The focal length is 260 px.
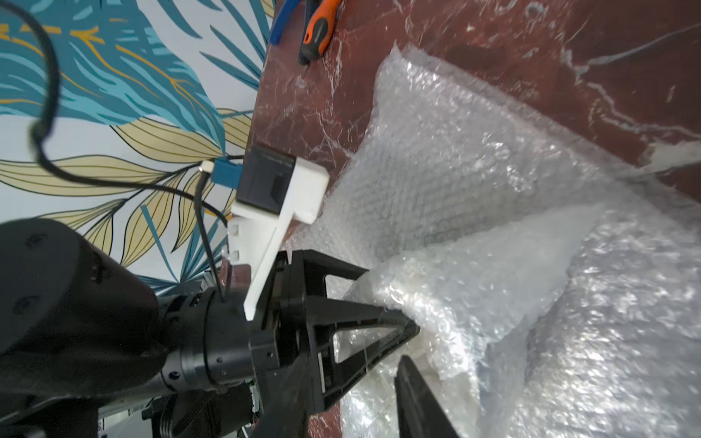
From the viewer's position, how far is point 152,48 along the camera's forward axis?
43.7 centimetres

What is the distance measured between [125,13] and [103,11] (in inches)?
1.02

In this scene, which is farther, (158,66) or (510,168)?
(158,66)

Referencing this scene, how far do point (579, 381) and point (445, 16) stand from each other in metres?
0.295

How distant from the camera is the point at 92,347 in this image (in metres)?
0.110

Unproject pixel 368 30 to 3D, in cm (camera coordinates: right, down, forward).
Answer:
(2.1, -21.1, 31.4)

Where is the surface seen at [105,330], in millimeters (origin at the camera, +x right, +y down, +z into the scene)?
(-106, 45, 113)

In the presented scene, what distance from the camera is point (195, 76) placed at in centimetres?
49.0

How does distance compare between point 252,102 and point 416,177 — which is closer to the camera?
point 416,177

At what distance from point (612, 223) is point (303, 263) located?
0.203 meters

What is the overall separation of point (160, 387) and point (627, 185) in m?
0.300

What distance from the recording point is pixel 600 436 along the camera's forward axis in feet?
0.522

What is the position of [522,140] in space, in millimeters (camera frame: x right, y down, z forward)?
(131, -56, 198)

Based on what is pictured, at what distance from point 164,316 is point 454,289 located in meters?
0.173

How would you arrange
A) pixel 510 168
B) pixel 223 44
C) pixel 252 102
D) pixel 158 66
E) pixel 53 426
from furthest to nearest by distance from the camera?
pixel 252 102 → pixel 223 44 → pixel 158 66 → pixel 510 168 → pixel 53 426

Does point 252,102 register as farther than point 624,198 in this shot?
Yes

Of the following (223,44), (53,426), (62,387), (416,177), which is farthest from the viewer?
(223,44)

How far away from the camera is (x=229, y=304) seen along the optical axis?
0.164 metres

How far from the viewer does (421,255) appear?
0.162 metres

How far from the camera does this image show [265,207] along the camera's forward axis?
14.9 centimetres

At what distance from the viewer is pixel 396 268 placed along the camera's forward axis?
0.533 feet

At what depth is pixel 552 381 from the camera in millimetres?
177

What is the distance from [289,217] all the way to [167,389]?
11.9 cm
